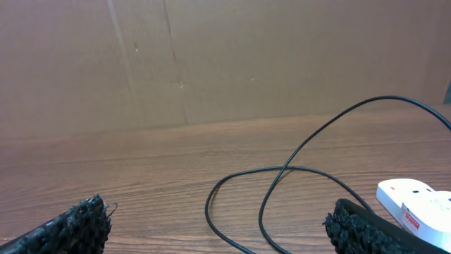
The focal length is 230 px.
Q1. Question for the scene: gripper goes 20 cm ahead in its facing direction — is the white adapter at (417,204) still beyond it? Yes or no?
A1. no

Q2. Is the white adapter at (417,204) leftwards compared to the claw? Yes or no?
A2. no

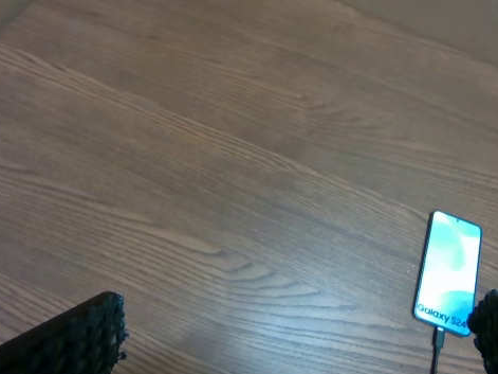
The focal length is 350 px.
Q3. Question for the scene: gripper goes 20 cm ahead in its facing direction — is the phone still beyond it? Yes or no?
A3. yes

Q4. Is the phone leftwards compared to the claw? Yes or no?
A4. no

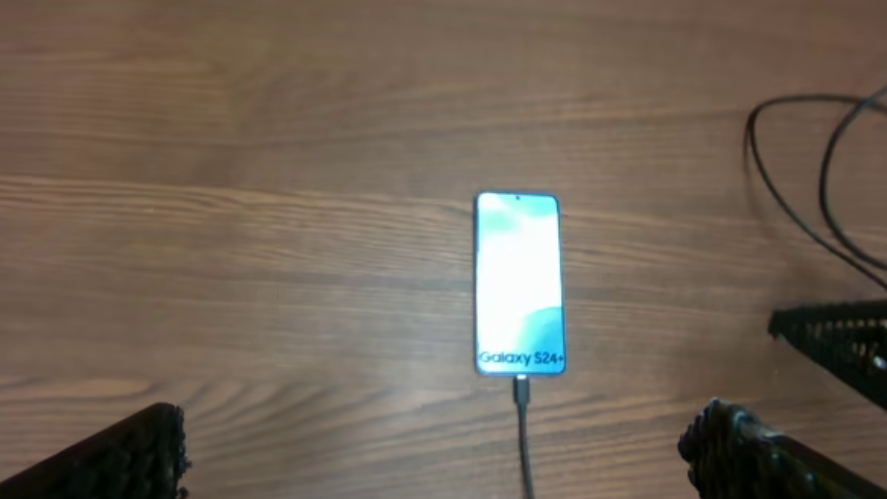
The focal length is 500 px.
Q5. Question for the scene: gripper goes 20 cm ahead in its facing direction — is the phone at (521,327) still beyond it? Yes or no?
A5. yes

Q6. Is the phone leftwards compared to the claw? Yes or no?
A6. no

